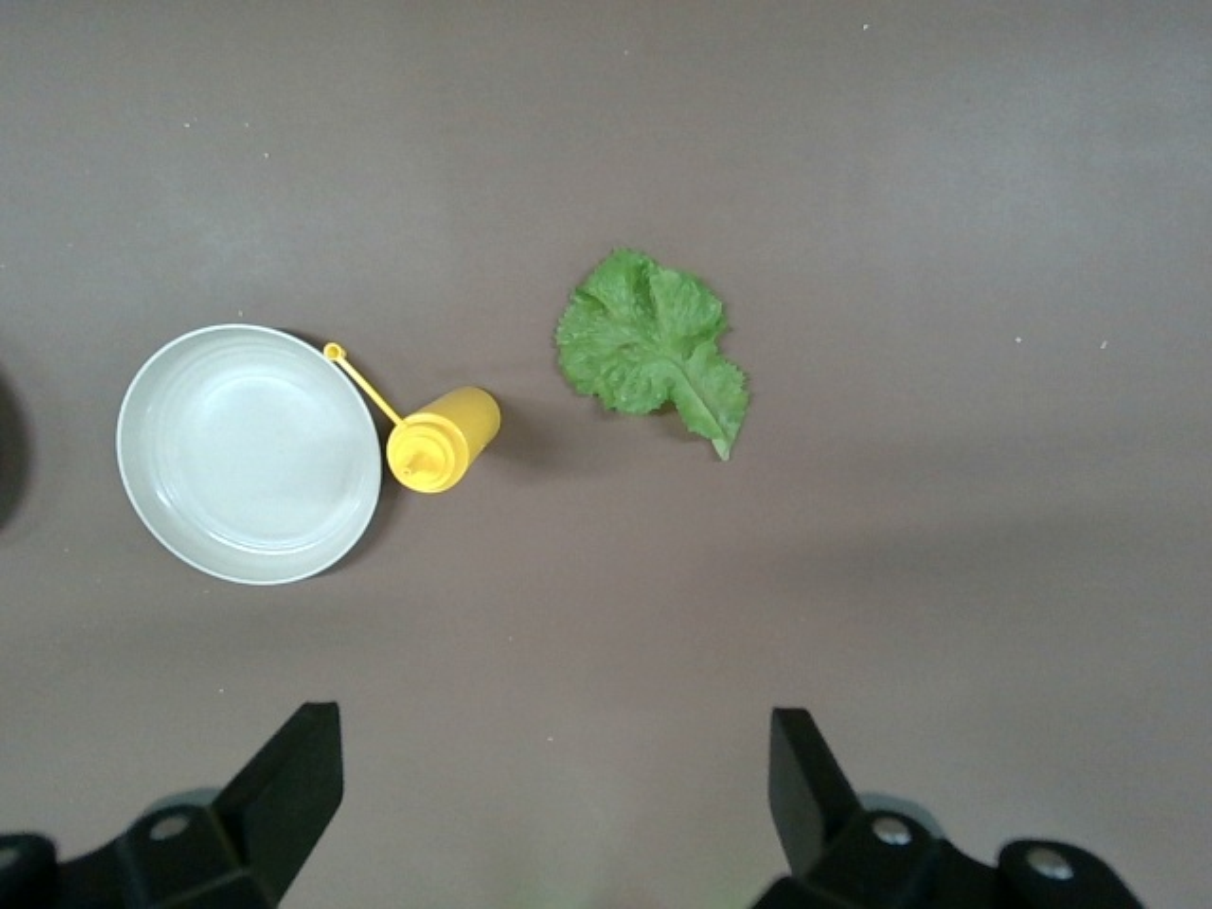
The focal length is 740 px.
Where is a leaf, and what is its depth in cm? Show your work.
Pixel: (641, 326)
Edge pixels: (568, 305), (744, 384)
Size in the image = √((744 − 568)² + (384 − 305)²) = 193 px
Physical size ≈ 14.2 cm
Distance = focal length × physical size ÷ size in the image = 740 × 14.2 ÷ 193 = 54.4 cm
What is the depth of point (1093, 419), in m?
0.550
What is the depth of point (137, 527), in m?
0.577
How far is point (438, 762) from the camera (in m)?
0.613
